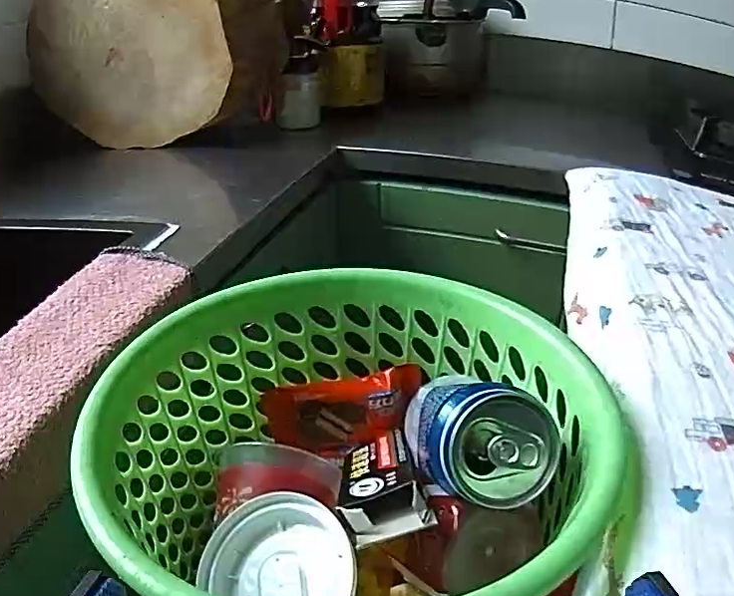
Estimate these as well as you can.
Which of point <157, 248> or point <92, 316> is the shorter distance from the camera?

Point <92, 316>.

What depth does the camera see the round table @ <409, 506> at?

I can't spot any round table.

Taking 50 cm as the threshold, is the blue drink can beyond it from the camera? Reply YES or NO.

NO.

I need the actual distance from point <295, 325> to point <257, 594>, not the on-screen one.

About 18 cm, straight-line.

In this image, is the small black box over 20 cm away from the camera? Reply YES or NO.

YES.

Quick one: depth of the green perforated basket @ <351, 300>?

Close to 41 cm.

